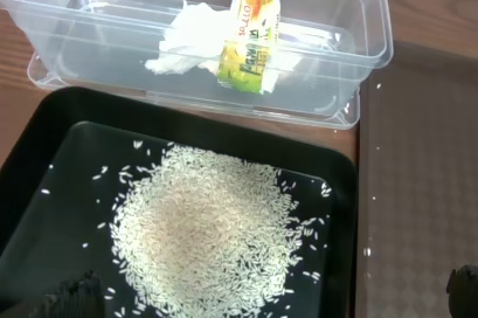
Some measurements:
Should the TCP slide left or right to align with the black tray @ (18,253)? left
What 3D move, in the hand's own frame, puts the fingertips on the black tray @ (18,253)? 19.8 centimetres to the left; 12.6 centimetres down; 15.7 centimetres forward
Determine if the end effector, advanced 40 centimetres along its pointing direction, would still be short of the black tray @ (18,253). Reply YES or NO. NO
